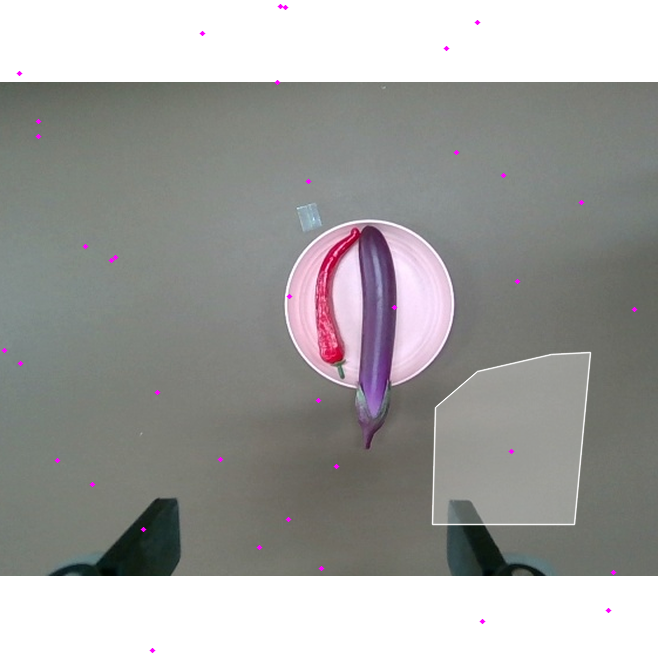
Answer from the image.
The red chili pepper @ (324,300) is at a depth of 53 centimetres.
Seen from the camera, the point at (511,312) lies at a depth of 54 centimetres.
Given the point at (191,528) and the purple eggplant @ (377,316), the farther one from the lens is the point at (191,528).
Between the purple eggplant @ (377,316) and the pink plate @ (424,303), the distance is 7 centimetres.
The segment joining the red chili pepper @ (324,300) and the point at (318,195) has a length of 13 centimetres.
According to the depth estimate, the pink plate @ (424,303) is 54 centimetres from the camera.
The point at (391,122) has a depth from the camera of 54 centimetres.
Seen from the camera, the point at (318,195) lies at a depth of 55 centimetres.
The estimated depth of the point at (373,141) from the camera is 54 centimetres.
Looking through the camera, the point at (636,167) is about 52 centimetres away.
